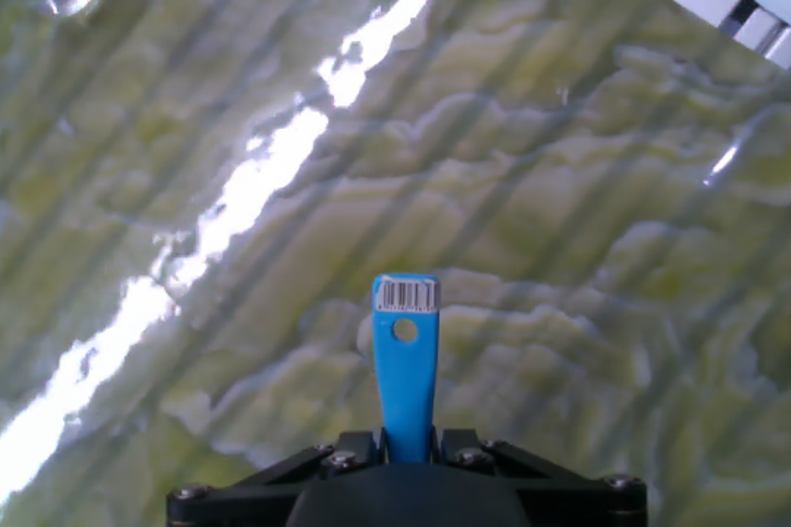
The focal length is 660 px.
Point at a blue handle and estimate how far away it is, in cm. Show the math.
Position in the image: (405, 359)
Edges: (375, 368), (435, 368)
Size in pixels = 435 − 375 = 60 px
Actual size ≈ 1.4 cm
Distance = focal length × actual size / size in pixels = 660 × 1.4 / 60 = 15.4 cm
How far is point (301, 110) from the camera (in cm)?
37.0
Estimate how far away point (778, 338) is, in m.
0.32
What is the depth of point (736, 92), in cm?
33.2
